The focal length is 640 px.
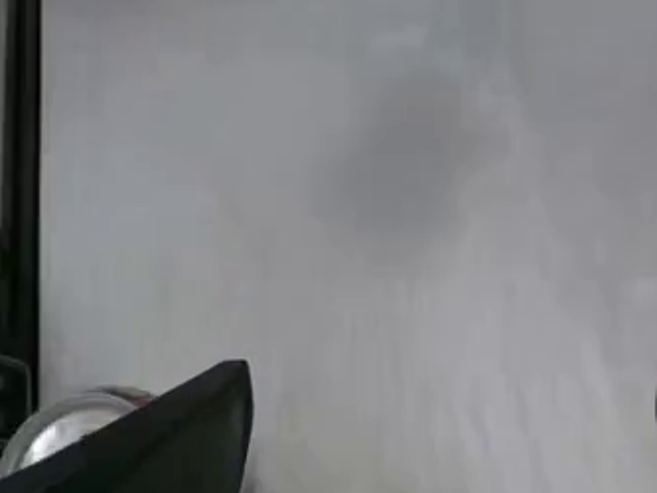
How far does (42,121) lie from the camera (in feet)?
1.412

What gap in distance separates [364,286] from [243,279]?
6.8 centimetres

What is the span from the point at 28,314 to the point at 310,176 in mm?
175

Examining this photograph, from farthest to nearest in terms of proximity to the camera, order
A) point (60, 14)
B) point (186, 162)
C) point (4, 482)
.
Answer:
point (60, 14), point (186, 162), point (4, 482)

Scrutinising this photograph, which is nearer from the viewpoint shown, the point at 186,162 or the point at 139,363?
the point at 139,363

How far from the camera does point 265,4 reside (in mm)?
446

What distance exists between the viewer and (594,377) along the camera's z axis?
1.061 feet

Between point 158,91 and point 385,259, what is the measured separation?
0.186 m

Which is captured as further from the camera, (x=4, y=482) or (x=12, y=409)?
(x=12, y=409)

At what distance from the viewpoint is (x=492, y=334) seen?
33.9 cm

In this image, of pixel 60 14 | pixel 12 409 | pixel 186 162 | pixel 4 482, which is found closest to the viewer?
pixel 4 482

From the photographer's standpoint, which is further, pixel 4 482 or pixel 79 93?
pixel 79 93

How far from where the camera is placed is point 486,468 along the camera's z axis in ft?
1.029

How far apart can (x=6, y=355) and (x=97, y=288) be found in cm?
6.0

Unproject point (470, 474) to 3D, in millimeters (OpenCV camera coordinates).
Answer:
(72, 116, 313)

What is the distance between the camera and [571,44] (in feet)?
1.327

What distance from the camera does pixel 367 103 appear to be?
15.96 inches

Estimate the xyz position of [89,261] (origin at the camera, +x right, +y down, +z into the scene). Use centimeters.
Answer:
(-13.6, 0.9, 38.7)

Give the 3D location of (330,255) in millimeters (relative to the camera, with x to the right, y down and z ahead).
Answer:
(2, 5, 369)

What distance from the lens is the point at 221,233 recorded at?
1.257 feet

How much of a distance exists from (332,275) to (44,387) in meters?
0.166

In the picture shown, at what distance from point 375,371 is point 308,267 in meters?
0.071

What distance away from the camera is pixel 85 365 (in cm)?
36.3
